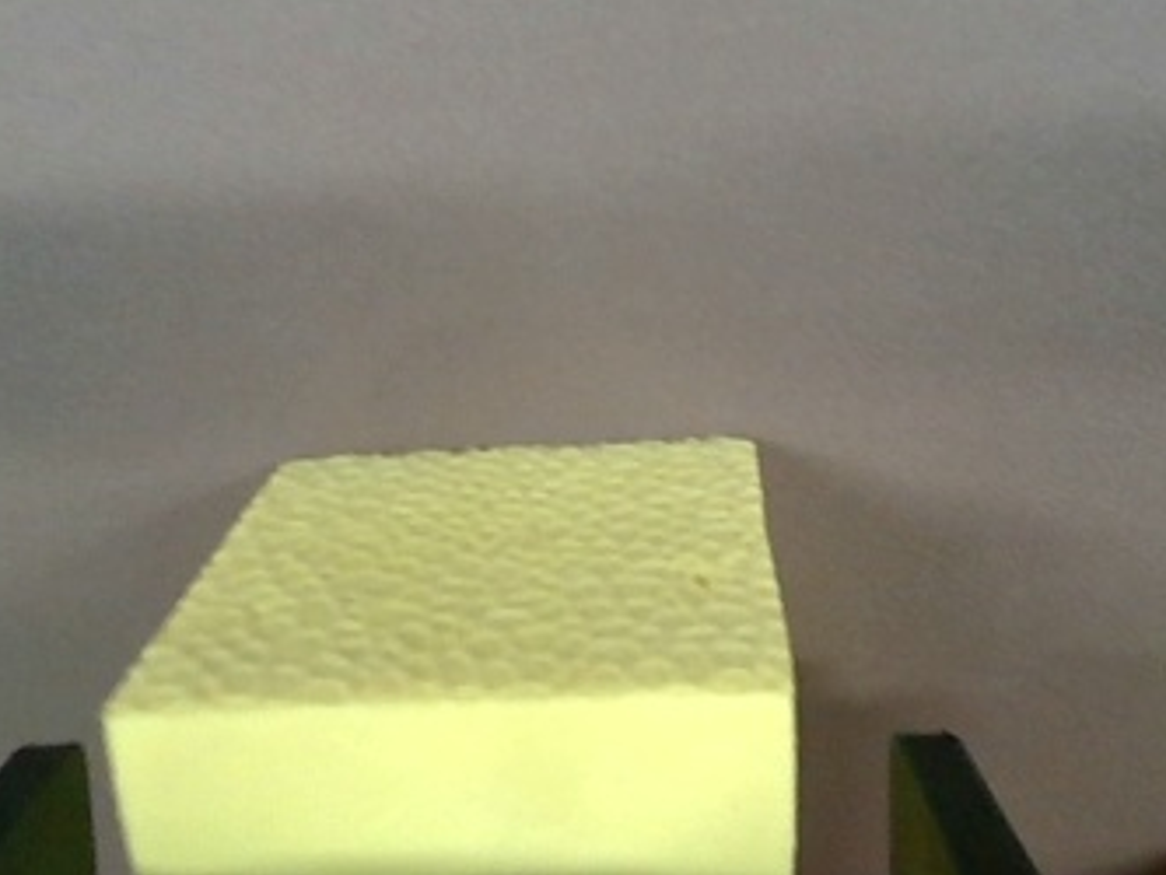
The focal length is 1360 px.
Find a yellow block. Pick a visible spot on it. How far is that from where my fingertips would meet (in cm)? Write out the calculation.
Where the fingertips would meet: pixel (496, 761), depth ≈ 16.4 cm
Yellow block: pixel (456, 733), depth ≈ 11.3 cm
Ahead = object depth − fingertip depth = 11.3 − 16.4 = -5.1 cm
Right of the fingertips ≈ 0.0 cm
Down from the fingertips ≈ -2.1 cm
Distance = √(ahead² + right² + down²) = √((-5.1)² + 0.0² + (-2.1)²) = 5.5 cm
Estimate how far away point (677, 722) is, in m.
0.113
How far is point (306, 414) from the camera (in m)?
0.173
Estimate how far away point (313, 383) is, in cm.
17.2
